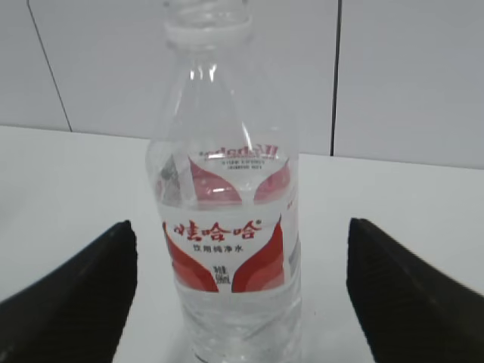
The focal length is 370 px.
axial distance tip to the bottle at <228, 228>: 2.2 centimeters
